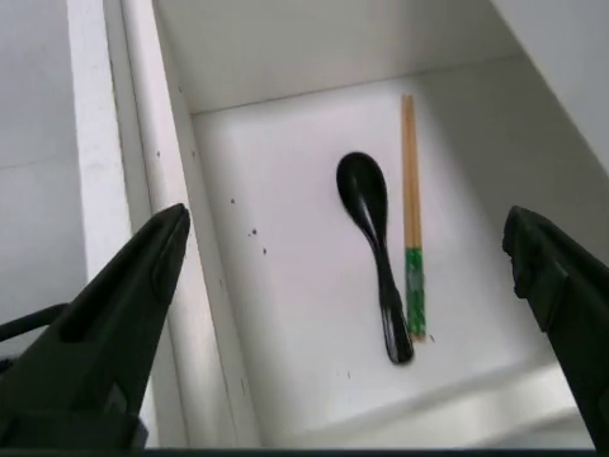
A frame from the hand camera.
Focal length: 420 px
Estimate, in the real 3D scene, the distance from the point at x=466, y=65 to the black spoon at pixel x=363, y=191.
approximately 0.188 m

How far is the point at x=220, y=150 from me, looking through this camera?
approximately 0.371 m

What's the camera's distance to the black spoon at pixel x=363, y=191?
approximately 0.326 m

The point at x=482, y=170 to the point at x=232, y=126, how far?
approximately 0.227 m

